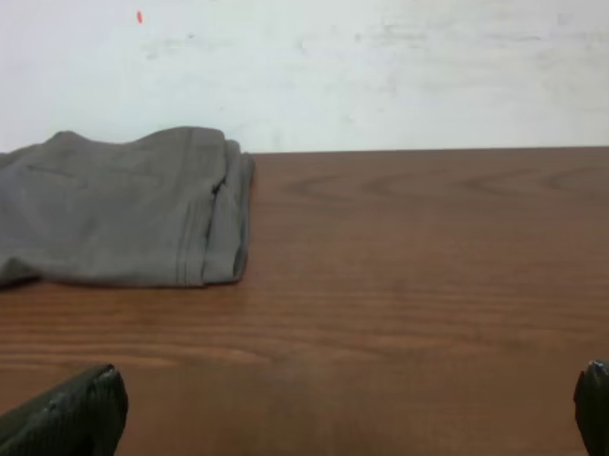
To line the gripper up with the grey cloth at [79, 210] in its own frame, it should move 24.2 cm left and 10.6 cm down.
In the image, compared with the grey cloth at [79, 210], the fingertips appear lower.
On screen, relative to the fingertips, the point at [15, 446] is lower.
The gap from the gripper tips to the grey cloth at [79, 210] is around 40.7 cm.
